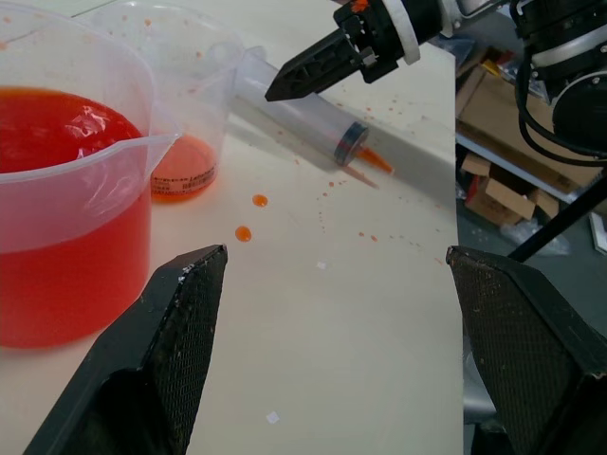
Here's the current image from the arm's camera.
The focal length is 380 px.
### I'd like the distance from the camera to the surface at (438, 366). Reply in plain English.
21.3cm or so.

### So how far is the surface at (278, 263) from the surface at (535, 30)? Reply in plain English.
25.4cm

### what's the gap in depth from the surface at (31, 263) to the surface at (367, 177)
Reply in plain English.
By about 19.2cm.

